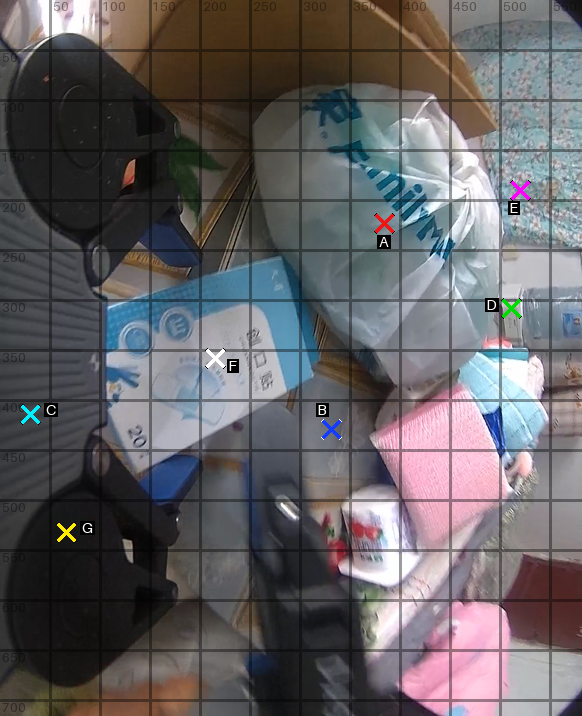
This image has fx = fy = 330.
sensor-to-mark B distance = 24.1cm
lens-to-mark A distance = 15.3cm
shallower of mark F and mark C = Mark C
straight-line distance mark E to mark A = 174.7cm
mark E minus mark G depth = 113.6cm
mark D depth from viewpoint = 132.7cm
